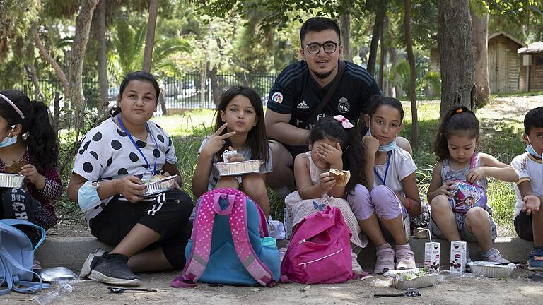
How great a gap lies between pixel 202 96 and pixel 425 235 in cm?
2808

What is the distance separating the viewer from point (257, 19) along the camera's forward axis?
2431cm

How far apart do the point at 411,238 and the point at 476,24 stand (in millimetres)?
12311

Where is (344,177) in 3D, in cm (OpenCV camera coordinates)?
(45, 15, 384)

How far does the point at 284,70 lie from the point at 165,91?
27.0 metres

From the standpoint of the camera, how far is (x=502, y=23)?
2003 centimetres

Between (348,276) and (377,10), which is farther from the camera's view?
(377,10)

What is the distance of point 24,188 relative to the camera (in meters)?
3.78

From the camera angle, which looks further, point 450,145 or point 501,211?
point 501,211

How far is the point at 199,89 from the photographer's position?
35.2m

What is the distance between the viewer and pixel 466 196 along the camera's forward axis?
4.20 m

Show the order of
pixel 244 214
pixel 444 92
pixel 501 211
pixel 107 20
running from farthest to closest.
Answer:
pixel 107 20 → pixel 444 92 → pixel 501 211 → pixel 244 214

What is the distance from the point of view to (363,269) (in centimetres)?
429

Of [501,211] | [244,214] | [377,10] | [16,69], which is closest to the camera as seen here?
[244,214]

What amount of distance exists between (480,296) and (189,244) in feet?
5.53

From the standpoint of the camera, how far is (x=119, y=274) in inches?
140

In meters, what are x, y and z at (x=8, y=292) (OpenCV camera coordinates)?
(-1.42, 0.76, 3.38)

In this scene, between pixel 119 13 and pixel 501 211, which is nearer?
pixel 501 211

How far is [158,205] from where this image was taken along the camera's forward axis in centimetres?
379

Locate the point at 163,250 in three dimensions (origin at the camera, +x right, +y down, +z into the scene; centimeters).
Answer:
(-69, 63, 399)

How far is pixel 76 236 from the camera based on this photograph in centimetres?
446

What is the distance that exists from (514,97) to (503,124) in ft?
18.3

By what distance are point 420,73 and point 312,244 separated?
1023 inches
